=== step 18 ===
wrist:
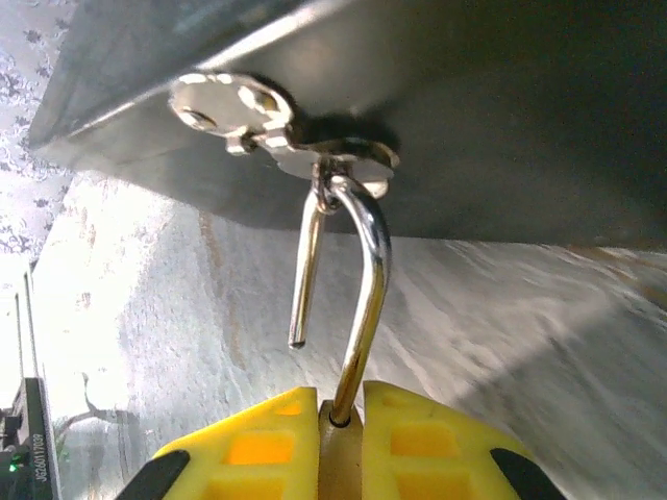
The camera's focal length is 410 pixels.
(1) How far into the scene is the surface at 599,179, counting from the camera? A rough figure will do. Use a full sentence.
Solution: Measured from the camera, the surface at 599,179 is 62 millimeters away.
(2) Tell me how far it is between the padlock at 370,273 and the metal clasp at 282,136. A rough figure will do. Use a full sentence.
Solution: The segment joining the padlock at 370,273 and the metal clasp at 282,136 has a length of 27 millimeters.
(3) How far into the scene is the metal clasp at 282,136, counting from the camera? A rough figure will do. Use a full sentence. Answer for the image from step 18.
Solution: The metal clasp at 282,136 appears at a camera distance of 66 millimeters.
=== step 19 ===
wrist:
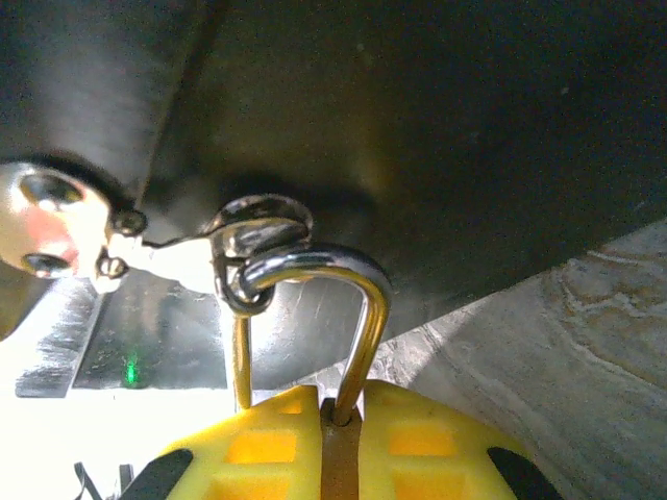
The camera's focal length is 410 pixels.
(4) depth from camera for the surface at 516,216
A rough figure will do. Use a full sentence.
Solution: The surface at 516,216 appears at a camera distance of 63 millimeters.
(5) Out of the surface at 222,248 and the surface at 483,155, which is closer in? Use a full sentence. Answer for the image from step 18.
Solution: Of the surface at 222,248 and the surface at 483,155, the one in front from the camera's view is the surface at 483,155.
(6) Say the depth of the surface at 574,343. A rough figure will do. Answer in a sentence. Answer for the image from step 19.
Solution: The camera's distance to the surface at 574,343 comes out to 70 millimeters.
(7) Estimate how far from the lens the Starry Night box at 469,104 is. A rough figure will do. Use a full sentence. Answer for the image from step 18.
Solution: The distance between the lens and the Starry Night box at 469,104 is 52 millimeters.
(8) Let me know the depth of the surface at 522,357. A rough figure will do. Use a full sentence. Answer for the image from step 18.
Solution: Measured from the camera, the surface at 522,357 is 94 millimeters away.
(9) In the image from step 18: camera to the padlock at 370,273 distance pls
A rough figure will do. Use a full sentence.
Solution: The padlock at 370,273 has a depth from the camera of 69 millimeters.
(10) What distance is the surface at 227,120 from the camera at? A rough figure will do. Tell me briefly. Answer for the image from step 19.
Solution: The surface at 227,120 is at a depth of 48 millimeters.
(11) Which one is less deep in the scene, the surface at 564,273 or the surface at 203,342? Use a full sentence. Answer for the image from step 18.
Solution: The nearer to the camera, of the surface at 564,273 and the surface at 203,342, is the surface at 564,273.
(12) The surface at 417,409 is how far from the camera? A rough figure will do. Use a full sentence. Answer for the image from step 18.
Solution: The distance from the camera to the surface at 417,409 is 76 millimeters.
